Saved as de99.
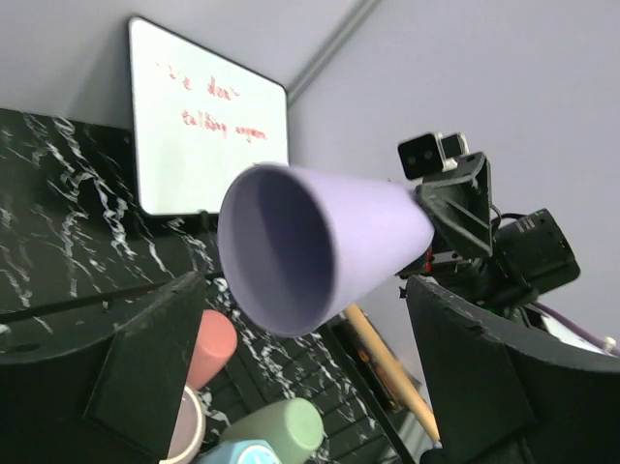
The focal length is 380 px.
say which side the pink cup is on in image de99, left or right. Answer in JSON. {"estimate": "left"}
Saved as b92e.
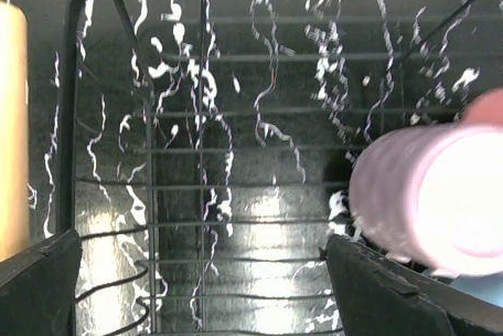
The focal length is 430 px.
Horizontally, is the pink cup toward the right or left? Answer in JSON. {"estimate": "right"}
